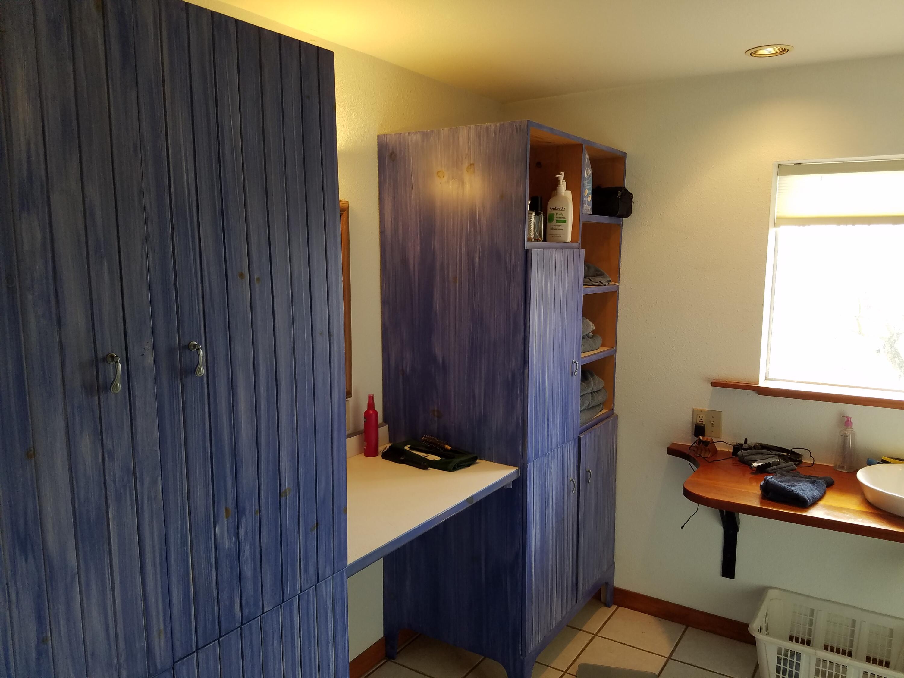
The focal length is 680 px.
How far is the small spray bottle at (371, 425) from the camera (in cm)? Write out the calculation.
Edge pixels: (371, 394), (371, 456)
Actual size ≈ 22.6 cm
Size in pixels = 456 − 394 = 62 px
Depth = focal length × actual size ÷ size in pixels = 680 × 22.6 ÷ 62 = 247.9 cm
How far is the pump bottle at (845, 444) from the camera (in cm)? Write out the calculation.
Edge pixels: (848, 416), (844, 472)
Actual size ≈ 21.1 cm
Size in pixels = √((848 − 844)² + (472 − 416)²) = 56 px
Depth = focal length × actual size ÷ size in pixels = 680 × 21.1 ÷ 56 = 256.2 cm
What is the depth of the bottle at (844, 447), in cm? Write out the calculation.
Edge pixels: (849, 416), (844, 471)
Actual size ≈ 21.0 cm
Size in pixels = √((849 − 844)² + (471 − 416)²) = 55 px
Depth = focal length × actual size ÷ size in pixels = 680 × 21.0 ÷ 55 = 259.6 cm
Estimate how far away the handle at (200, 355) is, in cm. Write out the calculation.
Edge pixels: (192, 340), (201, 376)
Actual size ≈ 6.4 cm
Size in pixels = √((201 − 192)² + (376 − 340)²) = 37 px
Depth = focal length × actual size ÷ size in pixels = 680 × 6.4 ÷ 37 = 117.6 cm
